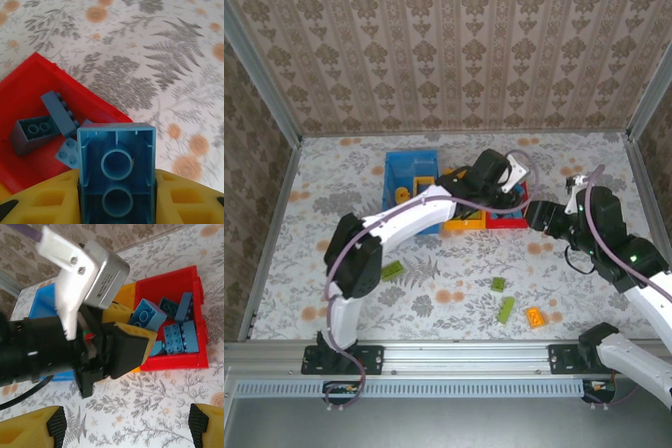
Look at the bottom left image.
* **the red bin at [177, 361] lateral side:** Right
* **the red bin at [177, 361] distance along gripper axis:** 210 mm
